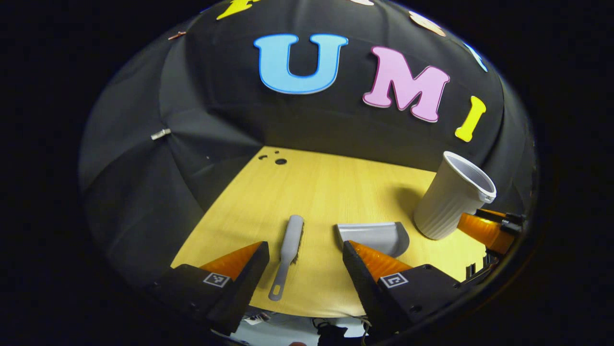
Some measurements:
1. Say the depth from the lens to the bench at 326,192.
21.0 in
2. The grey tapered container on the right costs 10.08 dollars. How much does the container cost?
10.08 dollars
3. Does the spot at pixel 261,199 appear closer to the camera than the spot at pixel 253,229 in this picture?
No
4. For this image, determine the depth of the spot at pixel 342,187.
21.7 in
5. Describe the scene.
A fisheye camera looks down on a light wooden tabletop with a small brush, a dustpan and a tapered container on it. Black fabric decorated with colourful letters hangs behind it. Black and orange gripper fingers reach in from the bottom.
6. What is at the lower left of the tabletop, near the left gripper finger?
It is a grey brush with a long handle.
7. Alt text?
Wide-angle view of a wooden tabletop with a few grey items, below large colourful letters on black fabric.
